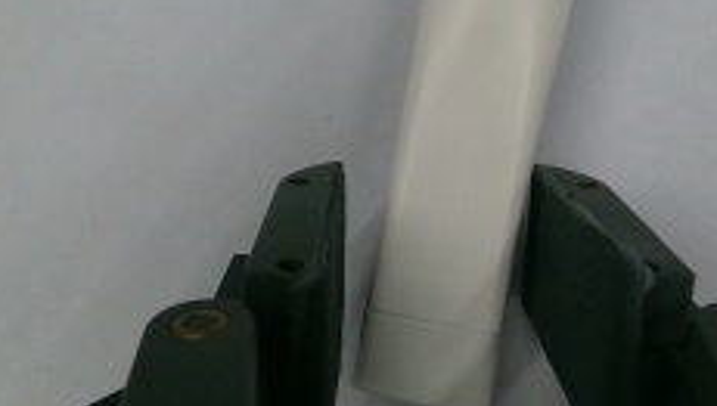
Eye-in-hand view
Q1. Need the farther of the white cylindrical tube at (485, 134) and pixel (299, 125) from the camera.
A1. My answer is pixel (299, 125).

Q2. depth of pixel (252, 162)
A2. About 4.9 inches.

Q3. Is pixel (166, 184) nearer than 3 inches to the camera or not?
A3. no

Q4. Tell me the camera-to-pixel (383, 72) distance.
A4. Maybe 4.7 inches.

